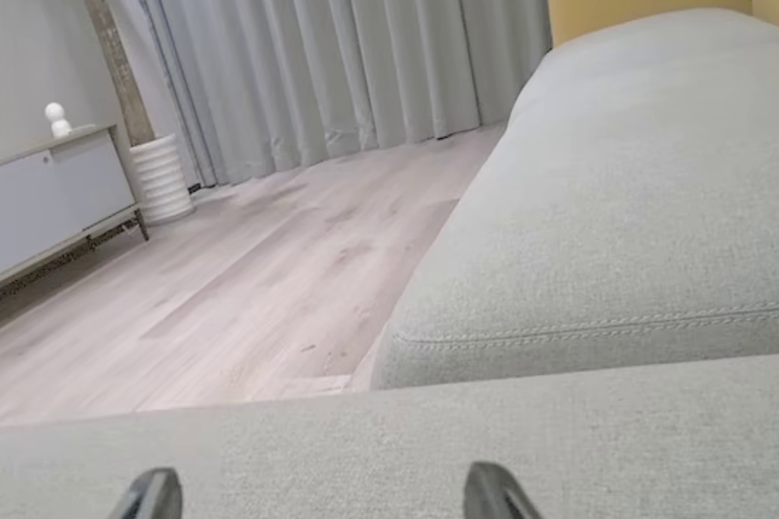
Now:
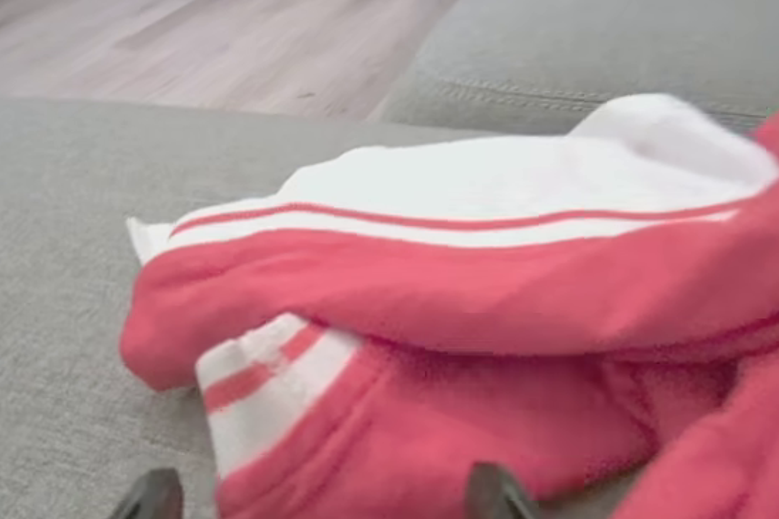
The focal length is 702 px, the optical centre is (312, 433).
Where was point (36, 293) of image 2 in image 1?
out of view
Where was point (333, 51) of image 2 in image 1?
[326, 307]
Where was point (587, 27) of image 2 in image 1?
[520, 278]
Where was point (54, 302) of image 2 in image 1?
out of view
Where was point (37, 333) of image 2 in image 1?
out of view
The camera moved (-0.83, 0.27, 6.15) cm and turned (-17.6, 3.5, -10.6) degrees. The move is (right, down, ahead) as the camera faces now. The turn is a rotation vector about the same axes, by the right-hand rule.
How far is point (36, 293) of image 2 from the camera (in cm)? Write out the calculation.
Same point in image 1: out of view, so can't triangulate
Depth ~ 20.5 cm
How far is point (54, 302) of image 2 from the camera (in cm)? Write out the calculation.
Same point in image 1: out of view, so can't triangulate
Depth ~ 20.2 cm
